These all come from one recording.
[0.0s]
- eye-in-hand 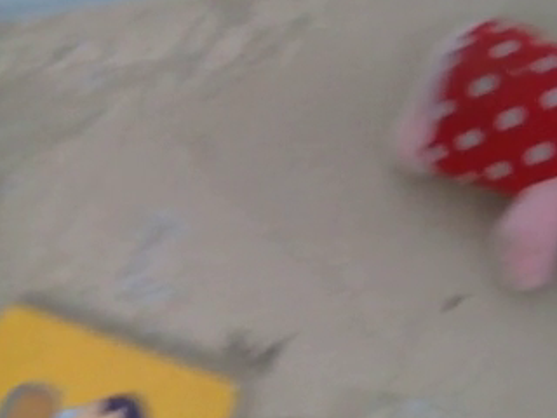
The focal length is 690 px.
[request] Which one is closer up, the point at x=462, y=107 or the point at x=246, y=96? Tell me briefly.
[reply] The point at x=462, y=107 is the nearer one.
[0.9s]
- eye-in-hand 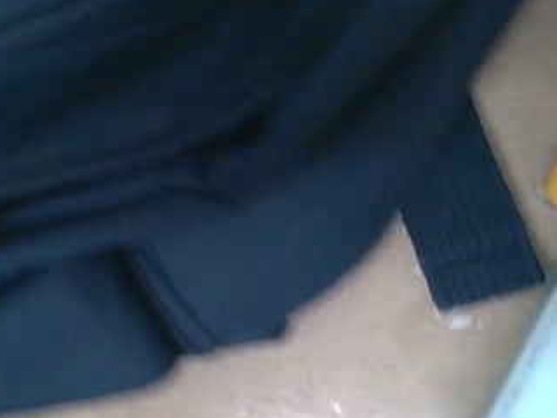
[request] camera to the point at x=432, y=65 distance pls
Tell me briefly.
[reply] The depth is 14.2 cm.
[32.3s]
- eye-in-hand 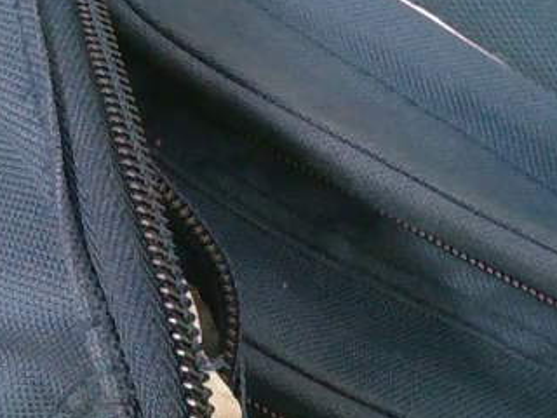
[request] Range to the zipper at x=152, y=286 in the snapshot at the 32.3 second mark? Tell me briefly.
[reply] The depth is 7.5 cm.
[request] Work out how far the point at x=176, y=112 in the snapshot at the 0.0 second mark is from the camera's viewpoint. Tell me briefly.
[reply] Estimated at 42.9 cm.
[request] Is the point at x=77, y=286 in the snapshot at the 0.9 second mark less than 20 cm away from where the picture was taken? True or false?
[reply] True
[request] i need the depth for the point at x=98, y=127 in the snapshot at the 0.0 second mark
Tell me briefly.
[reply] That's 43.3 cm.
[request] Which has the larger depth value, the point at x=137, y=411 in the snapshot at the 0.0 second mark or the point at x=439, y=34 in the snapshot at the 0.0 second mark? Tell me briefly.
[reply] Looks like the point at x=439, y=34 in the snapshot at the 0.0 second mark.
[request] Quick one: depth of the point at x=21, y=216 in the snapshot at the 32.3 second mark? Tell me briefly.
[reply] That's 8.5 cm.
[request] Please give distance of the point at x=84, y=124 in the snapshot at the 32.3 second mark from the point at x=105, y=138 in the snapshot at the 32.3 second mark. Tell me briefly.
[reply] I get 0.3 cm.
